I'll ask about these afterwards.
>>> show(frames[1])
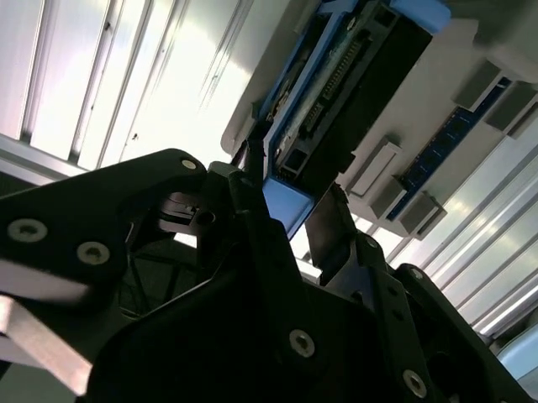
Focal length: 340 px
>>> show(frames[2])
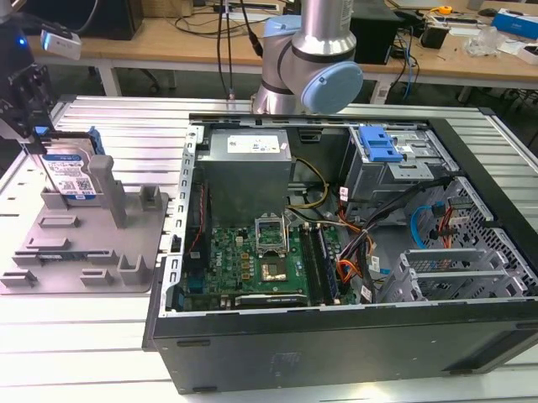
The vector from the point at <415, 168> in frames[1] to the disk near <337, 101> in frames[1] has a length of 19.5 centimeters.
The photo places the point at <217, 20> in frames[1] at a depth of 23.9 centimeters.
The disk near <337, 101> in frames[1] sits 11.7 centimeters from the camera.
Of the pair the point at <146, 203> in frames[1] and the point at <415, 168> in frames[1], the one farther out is the point at <415, 168> in frames[1].
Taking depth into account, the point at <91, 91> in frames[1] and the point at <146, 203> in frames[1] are 22.4 centimeters apart.
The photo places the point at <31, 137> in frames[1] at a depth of 27.8 centimeters.
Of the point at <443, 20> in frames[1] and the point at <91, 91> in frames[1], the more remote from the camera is the point at <91, 91> in frames[1].
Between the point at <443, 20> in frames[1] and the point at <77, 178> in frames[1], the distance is 10.8 centimeters.
